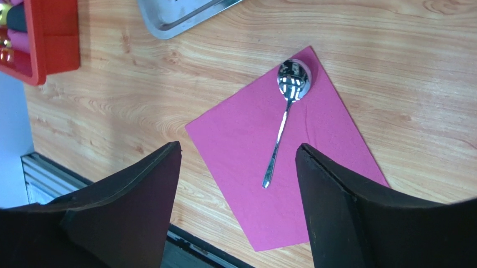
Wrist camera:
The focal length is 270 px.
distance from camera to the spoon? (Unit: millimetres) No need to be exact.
304

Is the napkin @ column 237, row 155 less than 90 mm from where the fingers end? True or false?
False.

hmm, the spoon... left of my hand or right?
right

